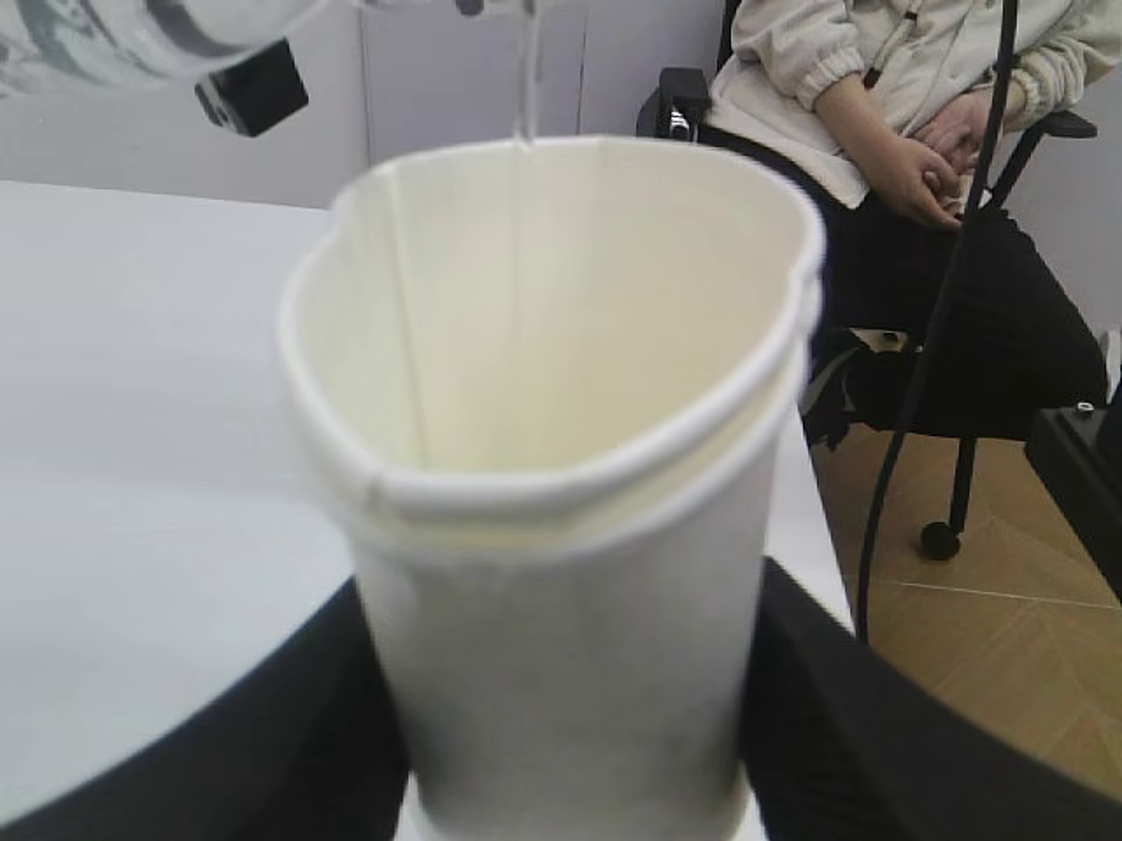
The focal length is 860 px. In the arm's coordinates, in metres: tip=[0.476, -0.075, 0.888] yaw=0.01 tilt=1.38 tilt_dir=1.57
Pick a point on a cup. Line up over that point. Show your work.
Cup: pixel (561, 528)
Where the gripper would land: below the image
Gap right in the image ~ -0.004 m
Gap up in the image ~ -0.031 m, after correcting for the viewing angle (in raw pixels, the point is above the landing spot)
Image right, in the arm's axes = (cos(yaw), sin(yaw)) = (cos(0.01), sin(0.01)) = (1.000, 0.010)
Image up, in the arm's axes = (-sin(yaw), cos(yaw)) = (-0.010, 1.000)
Move = gap right * image right + gap up * image up = -0.004 * (1.000, 0.010) + (-0.031) * (-0.010, 1.000) = (-0.004, -0.031) m
Goal = tip + move = (0.476, -0.075) + (-0.004, -0.031) = (0.472, -0.106) m
Length of the move = sqrt((-0.004)**2 + (-0.031)**2) = 0.031 m
Already lined up (within 0.02 m)? 0.031 >= 0.02, so no
